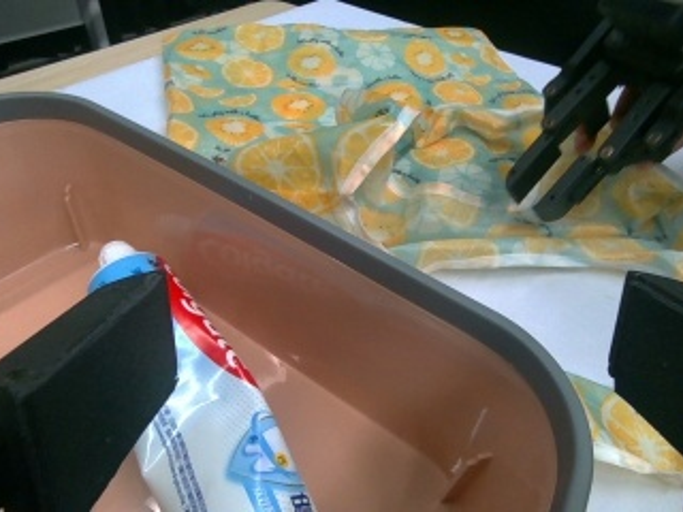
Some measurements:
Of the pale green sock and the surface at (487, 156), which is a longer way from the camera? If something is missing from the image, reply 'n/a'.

n/a

